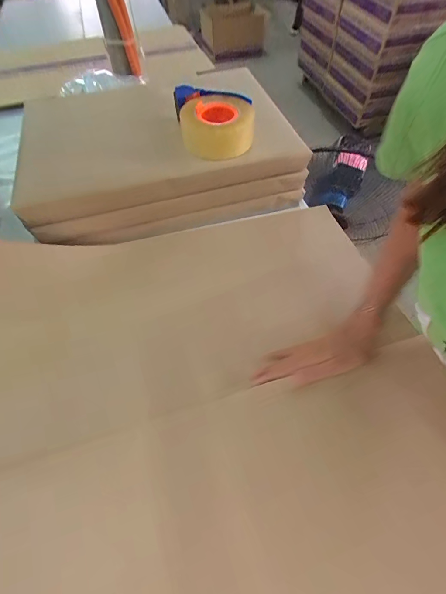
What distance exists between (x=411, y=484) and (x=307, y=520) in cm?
13.9

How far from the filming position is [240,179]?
579mm

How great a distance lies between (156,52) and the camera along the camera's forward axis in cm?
126.9

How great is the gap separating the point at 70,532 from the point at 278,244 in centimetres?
65.0

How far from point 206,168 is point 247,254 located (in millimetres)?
251

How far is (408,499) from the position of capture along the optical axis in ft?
1.303

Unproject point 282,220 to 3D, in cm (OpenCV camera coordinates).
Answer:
(13.7, -17.7, 74.5)

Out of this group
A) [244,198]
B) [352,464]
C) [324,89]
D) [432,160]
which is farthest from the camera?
[324,89]

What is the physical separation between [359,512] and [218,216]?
519 millimetres

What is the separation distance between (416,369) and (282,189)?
383 millimetres

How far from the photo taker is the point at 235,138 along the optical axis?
21.41 inches

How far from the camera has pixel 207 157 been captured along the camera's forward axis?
0.551m

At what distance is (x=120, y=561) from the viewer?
1.310 ft

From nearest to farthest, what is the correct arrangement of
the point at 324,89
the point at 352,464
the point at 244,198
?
the point at 352,464 → the point at 244,198 → the point at 324,89

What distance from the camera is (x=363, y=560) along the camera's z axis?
0.374 m

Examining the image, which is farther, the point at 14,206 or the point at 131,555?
the point at 14,206

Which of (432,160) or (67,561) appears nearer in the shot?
(432,160)

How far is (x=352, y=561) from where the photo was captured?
37.7 cm

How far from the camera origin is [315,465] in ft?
1.498

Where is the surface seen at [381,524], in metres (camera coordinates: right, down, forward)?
(0.192, 0.276, 0.392)

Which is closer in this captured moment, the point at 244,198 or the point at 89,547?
the point at 89,547

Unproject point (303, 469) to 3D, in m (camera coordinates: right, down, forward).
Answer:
(0.113, 0.244, 0.458)

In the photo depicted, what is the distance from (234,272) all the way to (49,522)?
1.802 feet
